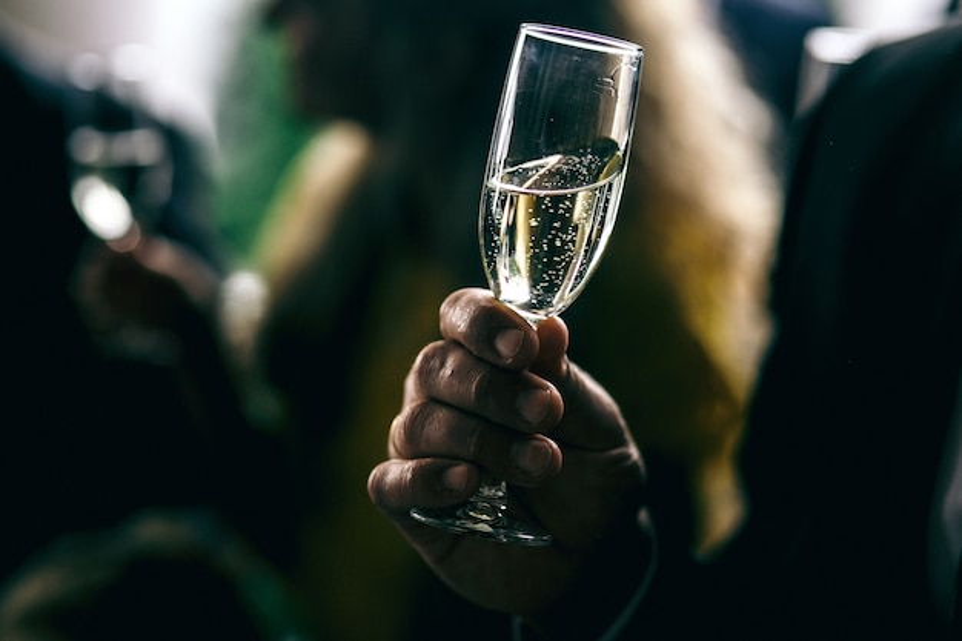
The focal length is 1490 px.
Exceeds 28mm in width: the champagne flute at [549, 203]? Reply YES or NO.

YES

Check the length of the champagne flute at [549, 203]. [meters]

about 0.199m

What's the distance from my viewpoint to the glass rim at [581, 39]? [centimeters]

about 58.9cm

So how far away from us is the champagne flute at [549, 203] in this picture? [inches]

about 22.6in

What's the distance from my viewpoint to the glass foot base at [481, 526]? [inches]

about 23.3in

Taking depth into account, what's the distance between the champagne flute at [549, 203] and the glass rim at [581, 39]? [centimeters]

about 6.9cm

